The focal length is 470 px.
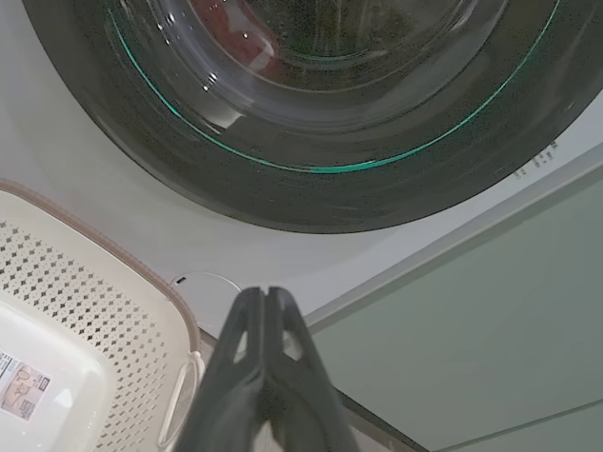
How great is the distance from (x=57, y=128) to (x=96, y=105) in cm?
9.0

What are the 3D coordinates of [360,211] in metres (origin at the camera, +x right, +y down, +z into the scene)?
(0.058, -0.014, 0.473)

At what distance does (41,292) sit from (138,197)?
6.11 inches

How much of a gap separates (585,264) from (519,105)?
0.247m

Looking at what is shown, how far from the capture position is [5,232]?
0.470 m

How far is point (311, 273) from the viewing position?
0.584m

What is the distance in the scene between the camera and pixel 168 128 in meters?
0.443

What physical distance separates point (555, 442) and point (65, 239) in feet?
2.793

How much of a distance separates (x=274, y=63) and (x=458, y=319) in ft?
1.309

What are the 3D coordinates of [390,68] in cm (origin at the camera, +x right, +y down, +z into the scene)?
(7.9, -14.2, 43.4)

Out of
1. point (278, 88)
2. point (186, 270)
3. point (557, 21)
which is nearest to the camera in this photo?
point (557, 21)

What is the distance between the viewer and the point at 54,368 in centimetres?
51.2

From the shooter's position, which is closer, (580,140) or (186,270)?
(580,140)

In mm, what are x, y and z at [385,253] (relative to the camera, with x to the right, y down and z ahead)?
(96, 32, 550)

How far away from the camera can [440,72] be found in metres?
0.422

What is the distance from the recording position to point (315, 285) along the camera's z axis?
59.9 centimetres

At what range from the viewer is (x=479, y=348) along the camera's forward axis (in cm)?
65.8

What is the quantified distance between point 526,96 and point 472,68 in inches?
1.94

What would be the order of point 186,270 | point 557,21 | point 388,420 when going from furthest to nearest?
1. point 388,420
2. point 186,270
3. point 557,21

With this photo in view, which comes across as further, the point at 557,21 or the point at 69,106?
the point at 69,106

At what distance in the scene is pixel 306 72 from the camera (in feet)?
1.480

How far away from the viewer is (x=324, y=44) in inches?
17.15

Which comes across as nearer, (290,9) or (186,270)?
(290,9)
